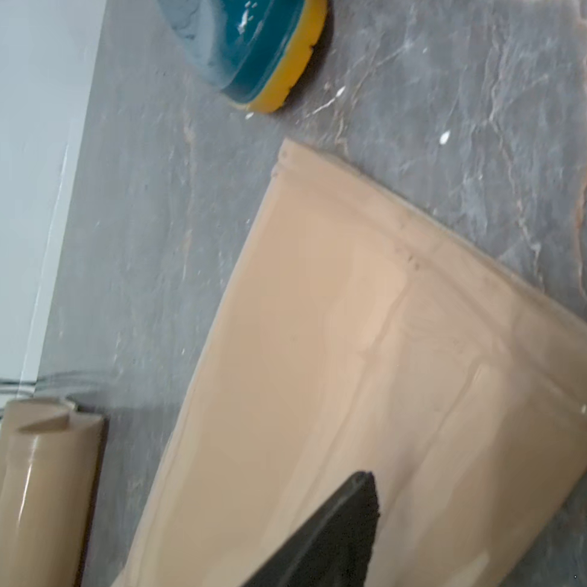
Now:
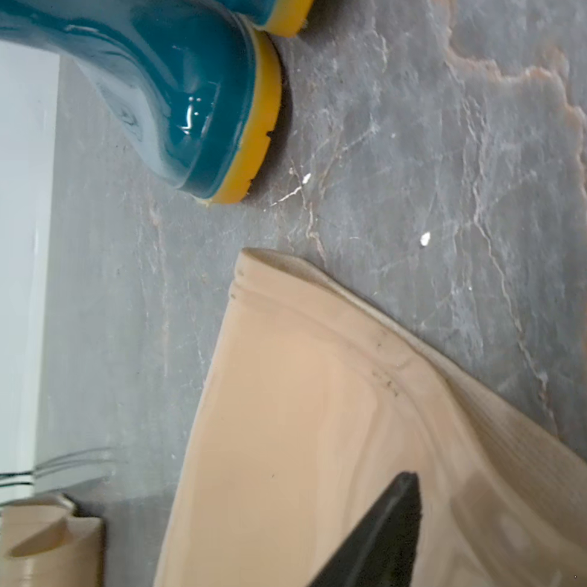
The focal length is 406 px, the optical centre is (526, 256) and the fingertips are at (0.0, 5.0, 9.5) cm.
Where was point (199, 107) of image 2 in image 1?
[254, 12]
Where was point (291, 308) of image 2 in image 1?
[327, 192]
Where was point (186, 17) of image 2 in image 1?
out of view
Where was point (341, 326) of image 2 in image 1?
[369, 209]
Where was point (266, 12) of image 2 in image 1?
out of view
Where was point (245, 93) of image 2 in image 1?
[295, 7]
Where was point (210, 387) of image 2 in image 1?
[241, 263]
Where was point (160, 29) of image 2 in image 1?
out of view
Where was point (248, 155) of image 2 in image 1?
[291, 63]
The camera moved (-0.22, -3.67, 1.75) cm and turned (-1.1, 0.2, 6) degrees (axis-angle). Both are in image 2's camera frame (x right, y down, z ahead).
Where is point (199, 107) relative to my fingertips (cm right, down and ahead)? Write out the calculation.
In image 1: (254, 12)
Lens distortion: small, but non-square pixels can throw off triangulation
Depth ≈ 15.9 cm
Right of the camera ≈ -12.9 cm
Down from the camera ≈ -5.5 cm
Offset = (right, down, depth) - fingertips = (-12.9, -5.5, 15.9) - (0.0, 5.0, 9.5) = (-12.9, -10.5, 6.4) cm
Is that point where the fingertips would close? no
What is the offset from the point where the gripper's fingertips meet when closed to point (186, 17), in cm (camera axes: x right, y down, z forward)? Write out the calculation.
In image 1: out of view, so can't triangulate
Depth ≈ 16.8 cm
Right of the camera ≈ -14.1 cm
Down from the camera ≈ -9.3 cm
Offset = (right, down, depth) - fingertips = (-14.1, -9.3, 16.8) - (0.0, 5.0, 9.5) = (-14.1, -14.3, 7.3) cm
Is that point where the fingertips would close? no
